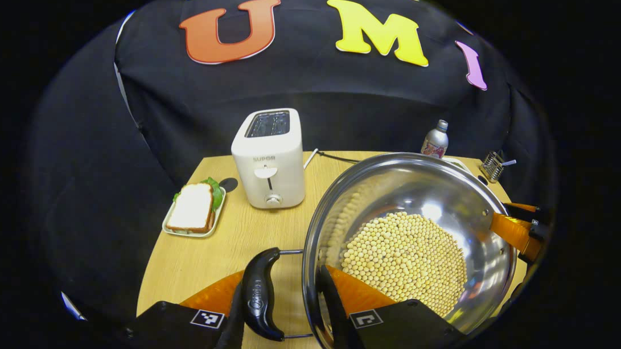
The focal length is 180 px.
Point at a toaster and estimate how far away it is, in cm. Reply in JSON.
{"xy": [267, 151], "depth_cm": 26.7}
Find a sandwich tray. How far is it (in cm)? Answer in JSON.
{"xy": [176, 233], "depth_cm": 30.5}
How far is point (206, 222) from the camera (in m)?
0.308
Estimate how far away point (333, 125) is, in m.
0.542
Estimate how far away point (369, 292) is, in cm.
8.8
